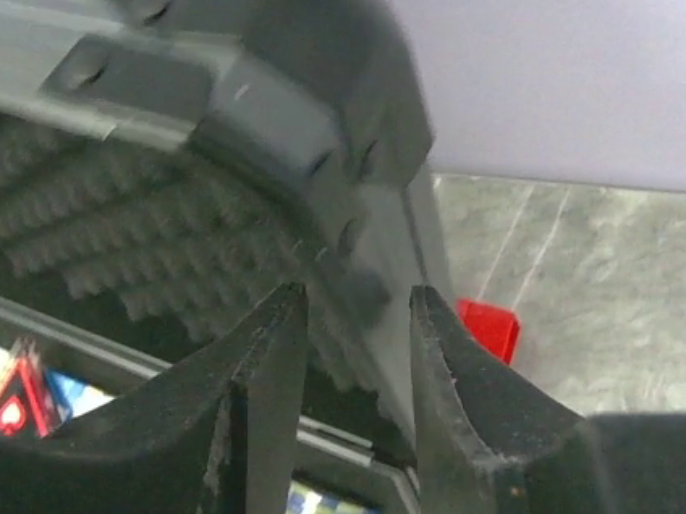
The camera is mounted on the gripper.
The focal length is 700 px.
Along the camera's viewing axis, the surface at (494, 417) is 7.9 centimeters out.
Relative to the camera, the surface at (515, 151) is deeper than the surface at (400, 67) by 21.0 centimeters.
Of the surface at (589, 46) and the surface at (209, 362), the camera is farther from the surface at (589, 46).
As the crow flies, the surface at (589, 46) to the surface at (515, 151) is 9.1 centimeters.
A straight line from the surface at (589, 269) to the surface at (400, 67) would be 23.5 centimeters long.
From where the picture was taken, the surface at (180, 325) is about 30.4 centimeters away.
The distance separating the surface at (180, 325) and the surface at (494, 417) is roughly 24.0 centimeters.
